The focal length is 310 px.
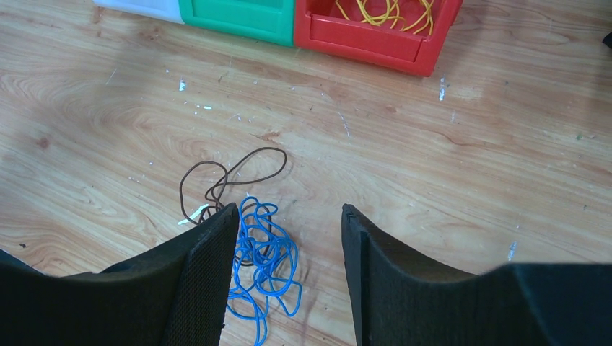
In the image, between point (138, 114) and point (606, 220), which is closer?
point (606, 220)

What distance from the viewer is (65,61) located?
1.200ft

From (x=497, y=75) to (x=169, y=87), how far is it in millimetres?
312

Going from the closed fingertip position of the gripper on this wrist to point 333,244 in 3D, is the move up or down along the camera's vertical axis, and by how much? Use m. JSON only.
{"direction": "down", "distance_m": 0.041}

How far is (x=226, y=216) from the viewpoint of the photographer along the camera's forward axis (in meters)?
0.124

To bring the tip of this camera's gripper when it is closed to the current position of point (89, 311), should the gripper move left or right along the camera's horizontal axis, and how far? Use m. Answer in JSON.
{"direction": "left", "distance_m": 0.028}

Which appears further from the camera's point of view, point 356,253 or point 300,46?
point 300,46

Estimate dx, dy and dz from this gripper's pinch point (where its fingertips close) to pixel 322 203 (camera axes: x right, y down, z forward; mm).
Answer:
(22, 8, 115)

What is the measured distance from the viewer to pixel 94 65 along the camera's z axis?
1.165ft

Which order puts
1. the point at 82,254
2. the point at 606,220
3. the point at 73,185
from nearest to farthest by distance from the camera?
the point at 606,220 < the point at 82,254 < the point at 73,185

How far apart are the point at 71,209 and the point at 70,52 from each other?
193 millimetres

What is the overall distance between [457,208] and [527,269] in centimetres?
23.0

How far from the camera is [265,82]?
11.96 inches

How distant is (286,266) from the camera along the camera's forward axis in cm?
25.8

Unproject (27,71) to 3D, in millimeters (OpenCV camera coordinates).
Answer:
(-336, -122, 375)

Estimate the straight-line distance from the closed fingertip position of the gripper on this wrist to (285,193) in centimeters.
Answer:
12.4

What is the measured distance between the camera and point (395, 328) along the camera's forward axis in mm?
66

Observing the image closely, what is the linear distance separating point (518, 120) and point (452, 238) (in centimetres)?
11.2

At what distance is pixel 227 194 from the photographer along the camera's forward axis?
0.930ft

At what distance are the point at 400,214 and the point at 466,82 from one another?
128 mm

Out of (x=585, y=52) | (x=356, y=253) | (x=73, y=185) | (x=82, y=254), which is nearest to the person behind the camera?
(x=356, y=253)

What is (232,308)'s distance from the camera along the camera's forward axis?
0.847 ft

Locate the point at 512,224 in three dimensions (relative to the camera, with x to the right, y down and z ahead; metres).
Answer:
(0.158, 0.040, 0.232)

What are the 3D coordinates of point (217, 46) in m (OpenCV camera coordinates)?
(-0.090, -0.132, 0.326)

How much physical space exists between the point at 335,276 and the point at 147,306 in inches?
8.02

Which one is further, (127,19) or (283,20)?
(127,19)

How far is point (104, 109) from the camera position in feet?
1.103
